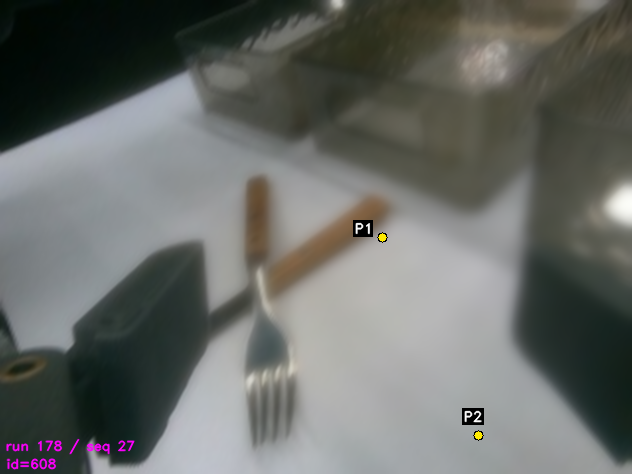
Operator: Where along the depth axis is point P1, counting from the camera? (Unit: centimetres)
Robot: 26.1 centimeters.
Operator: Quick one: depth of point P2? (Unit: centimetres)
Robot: 16.8 centimeters.
